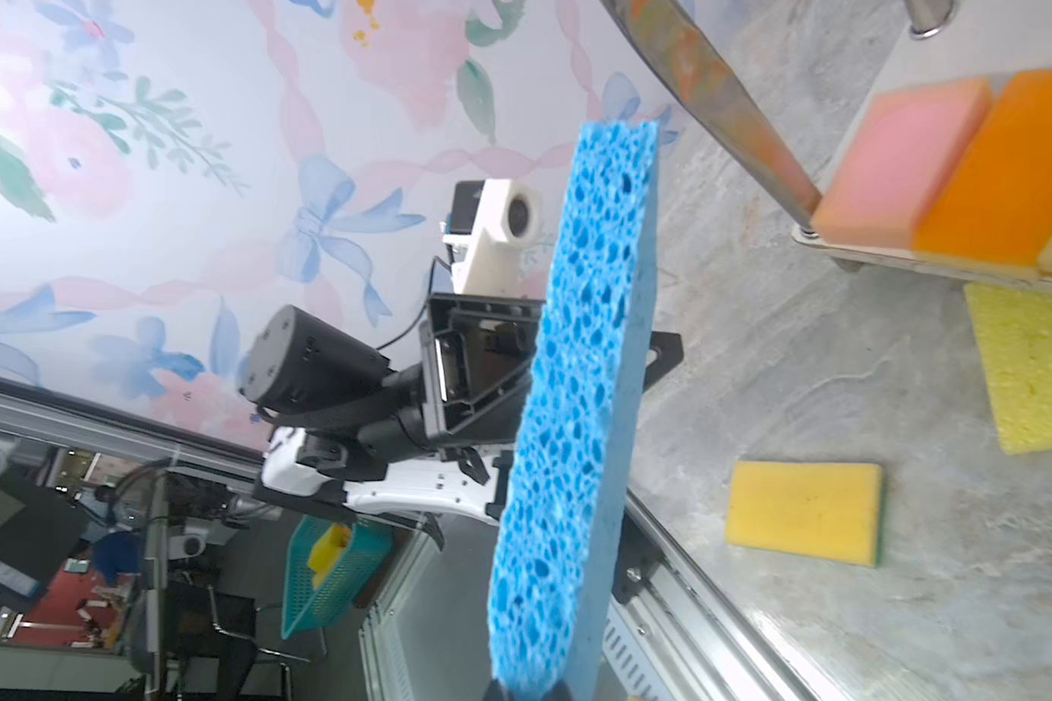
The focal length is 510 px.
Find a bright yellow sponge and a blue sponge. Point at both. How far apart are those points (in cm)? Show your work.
Bright yellow sponge: pixel (807, 510), depth ≈ 41.5 cm
Blue sponge: pixel (578, 424), depth ≈ 9.8 cm
Offset in the image plane ≈ 22.5 cm
Depth offset = 41.5 - 9.8 = 31.7 cm
Total distance = sqrt(offset in the image plane^2 + depth offset^2) = sqrt(22.5^2 + 31.7^2) = 38.9 cm
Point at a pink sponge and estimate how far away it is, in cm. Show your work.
Pixel: (919, 126)
Edge pixels: (858, 132), (945, 182)
Apparent size = sqrt((945 - 858)^2 + (182 - 132)^2) = 100 px
True size ≈ 7.4 cm
Depth = focal length * true size / apparent size = 510 * 7.4 / 100 = 37.7 cm
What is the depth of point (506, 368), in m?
0.245
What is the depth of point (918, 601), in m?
0.354
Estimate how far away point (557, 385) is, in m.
0.103
